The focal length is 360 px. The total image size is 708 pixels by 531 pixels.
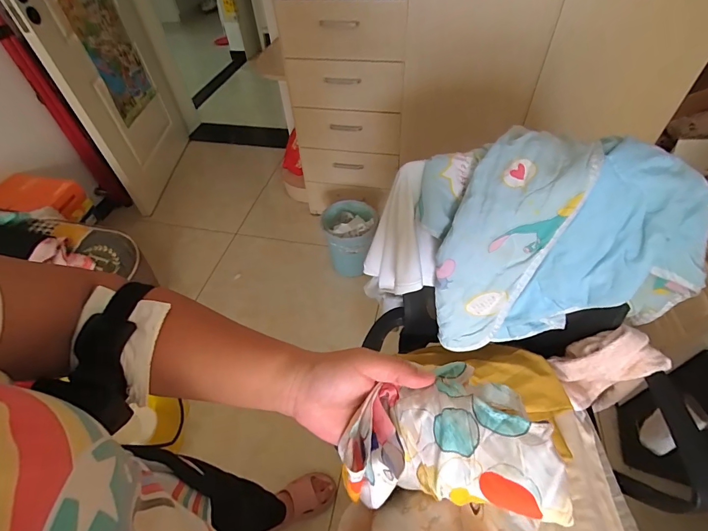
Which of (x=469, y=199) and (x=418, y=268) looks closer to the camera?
(x=469, y=199)

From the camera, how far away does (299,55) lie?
4.155ft

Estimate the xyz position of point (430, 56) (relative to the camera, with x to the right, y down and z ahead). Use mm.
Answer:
(259, -706, 1211)

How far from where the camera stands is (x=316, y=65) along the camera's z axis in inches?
50.34

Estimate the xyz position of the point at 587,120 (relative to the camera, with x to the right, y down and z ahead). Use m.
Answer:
(0.833, -0.518, 1.281)

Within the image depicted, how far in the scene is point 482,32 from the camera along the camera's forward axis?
1154 millimetres

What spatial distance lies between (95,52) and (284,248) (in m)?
1.195

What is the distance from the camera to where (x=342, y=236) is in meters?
1.420

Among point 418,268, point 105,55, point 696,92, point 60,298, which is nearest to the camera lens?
point 60,298

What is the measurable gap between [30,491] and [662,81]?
1.647 m

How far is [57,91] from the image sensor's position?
153.1 centimetres

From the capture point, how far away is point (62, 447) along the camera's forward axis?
19.5 cm

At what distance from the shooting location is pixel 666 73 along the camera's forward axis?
112.8cm

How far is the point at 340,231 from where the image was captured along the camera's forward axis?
56.61 inches

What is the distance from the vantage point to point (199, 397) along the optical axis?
0.300 metres

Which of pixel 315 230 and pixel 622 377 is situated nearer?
pixel 622 377

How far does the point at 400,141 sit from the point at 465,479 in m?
1.385

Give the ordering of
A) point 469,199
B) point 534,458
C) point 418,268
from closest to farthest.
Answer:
point 534,458
point 469,199
point 418,268

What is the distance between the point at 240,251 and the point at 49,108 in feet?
3.390

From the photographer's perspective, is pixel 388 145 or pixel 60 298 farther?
pixel 388 145

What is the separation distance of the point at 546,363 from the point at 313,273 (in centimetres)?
108.0

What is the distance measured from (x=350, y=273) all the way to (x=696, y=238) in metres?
1.143

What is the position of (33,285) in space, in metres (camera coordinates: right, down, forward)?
(-0.226, 0.014, 0.253)
